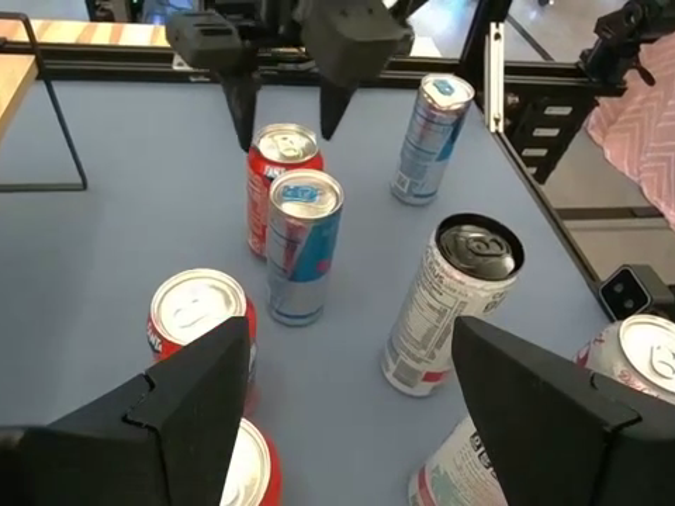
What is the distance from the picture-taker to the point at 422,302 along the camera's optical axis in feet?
0.961

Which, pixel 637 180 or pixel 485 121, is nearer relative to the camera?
pixel 485 121

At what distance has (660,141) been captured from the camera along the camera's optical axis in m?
2.303

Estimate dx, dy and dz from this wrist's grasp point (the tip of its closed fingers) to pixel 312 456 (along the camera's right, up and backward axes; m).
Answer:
(-0.021, -0.125, -0.212)

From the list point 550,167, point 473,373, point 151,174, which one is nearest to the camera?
point 473,373

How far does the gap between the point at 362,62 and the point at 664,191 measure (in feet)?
8.359

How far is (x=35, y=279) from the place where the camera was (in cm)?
38.9

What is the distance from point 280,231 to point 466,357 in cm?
23.2

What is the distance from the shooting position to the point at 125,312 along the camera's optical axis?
381 millimetres

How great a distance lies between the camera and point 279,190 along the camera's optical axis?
1.033 ft

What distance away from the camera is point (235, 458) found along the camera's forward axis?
199 mm

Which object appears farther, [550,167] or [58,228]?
[550,167]

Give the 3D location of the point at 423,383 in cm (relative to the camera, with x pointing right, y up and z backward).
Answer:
(6.4, -9.8, -34.5)

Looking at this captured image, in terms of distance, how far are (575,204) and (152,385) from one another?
2430 mm

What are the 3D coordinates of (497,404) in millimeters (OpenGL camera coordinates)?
(30, -28, -87)

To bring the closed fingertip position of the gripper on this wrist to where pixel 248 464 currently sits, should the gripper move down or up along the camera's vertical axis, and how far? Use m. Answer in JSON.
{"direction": "down", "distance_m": 0.074}

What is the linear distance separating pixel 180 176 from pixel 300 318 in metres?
0.240

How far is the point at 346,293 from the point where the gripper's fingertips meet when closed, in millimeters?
323

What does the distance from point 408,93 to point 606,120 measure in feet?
7.929

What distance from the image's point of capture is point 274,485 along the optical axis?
20.5cm

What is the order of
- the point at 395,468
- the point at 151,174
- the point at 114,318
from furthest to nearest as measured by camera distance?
the point at 151,174 → the point at 114,318 → the point at 395,468

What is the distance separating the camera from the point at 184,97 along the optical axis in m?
0.632

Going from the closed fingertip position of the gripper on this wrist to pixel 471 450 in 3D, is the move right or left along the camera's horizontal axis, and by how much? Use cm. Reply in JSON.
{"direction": "right", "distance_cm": 6.2}

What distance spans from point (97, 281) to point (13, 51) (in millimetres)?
423

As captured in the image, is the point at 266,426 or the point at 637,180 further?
the point at 637,180

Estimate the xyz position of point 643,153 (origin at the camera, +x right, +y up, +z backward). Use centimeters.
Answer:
(155.2, 50.5, -240.0)

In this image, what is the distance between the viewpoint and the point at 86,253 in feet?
1.370
